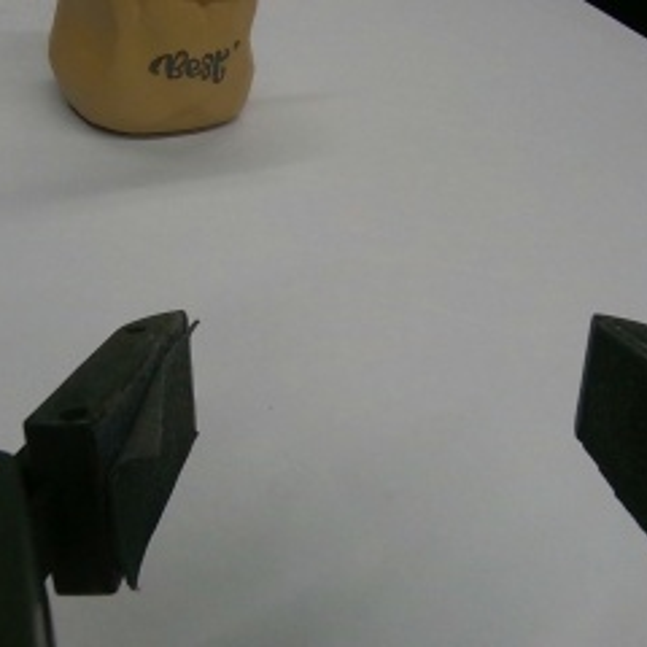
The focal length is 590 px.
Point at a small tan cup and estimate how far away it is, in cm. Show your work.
Location: (152, 57)
Edges: (52, 67), (252, 67)
Apparent size = 252 - 52 = 200 px
True size ≈ 8.1 cm
Depth = focal length * true size / apparent size = 590 * 8.1 / 200 = 23.9 cm
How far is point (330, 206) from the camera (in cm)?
24.3
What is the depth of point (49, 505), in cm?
6.5
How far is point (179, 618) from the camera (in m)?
0.123
